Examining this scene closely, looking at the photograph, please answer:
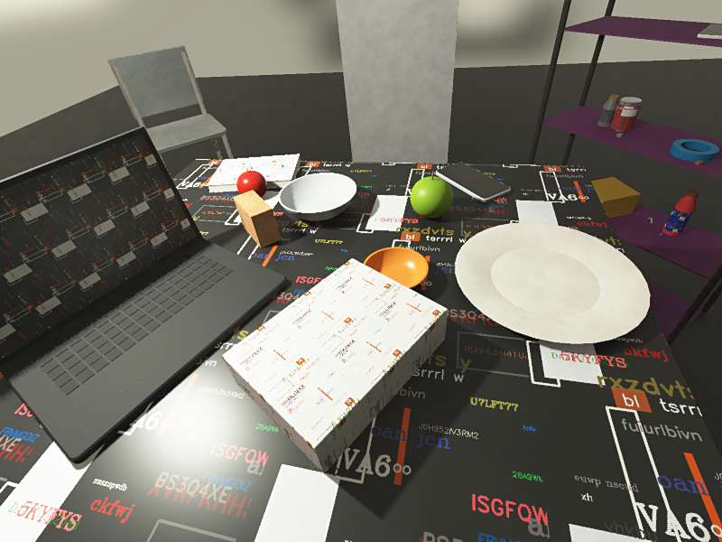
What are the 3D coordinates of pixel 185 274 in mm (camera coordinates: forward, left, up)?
(606, 286, -5)

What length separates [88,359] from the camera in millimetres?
490

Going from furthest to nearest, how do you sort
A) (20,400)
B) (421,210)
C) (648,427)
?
(421,210)
(20,400)
(648,427)

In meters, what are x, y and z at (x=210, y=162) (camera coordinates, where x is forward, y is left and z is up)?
(0.965, 0.390, 0.282)

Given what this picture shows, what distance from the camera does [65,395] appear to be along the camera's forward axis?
452mm

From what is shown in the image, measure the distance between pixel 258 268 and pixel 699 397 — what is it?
1.49 meters

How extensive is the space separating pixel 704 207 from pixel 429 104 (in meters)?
1.57

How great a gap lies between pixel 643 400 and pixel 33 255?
2.495ft

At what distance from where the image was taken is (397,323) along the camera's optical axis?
431 millimetres

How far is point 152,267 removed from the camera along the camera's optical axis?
2.049 feet

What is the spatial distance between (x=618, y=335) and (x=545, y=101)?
1.25m

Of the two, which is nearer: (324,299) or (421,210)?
(324,299)

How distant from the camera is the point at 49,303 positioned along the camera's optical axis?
52.0cm

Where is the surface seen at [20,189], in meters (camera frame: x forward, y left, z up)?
(0.468, 0.429, 0.103)

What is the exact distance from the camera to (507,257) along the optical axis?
1.910ft

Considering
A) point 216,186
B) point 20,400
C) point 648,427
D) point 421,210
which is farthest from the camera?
point 216,186

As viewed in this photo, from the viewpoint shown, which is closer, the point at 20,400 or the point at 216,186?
the point at 20,400

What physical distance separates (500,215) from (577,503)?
0.47 m

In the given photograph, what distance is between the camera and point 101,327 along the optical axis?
53.1 cm

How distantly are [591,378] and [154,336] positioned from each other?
55.4 centimetres

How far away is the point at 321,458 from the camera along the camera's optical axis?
35.0 cm

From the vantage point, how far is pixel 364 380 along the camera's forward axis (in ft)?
1.24
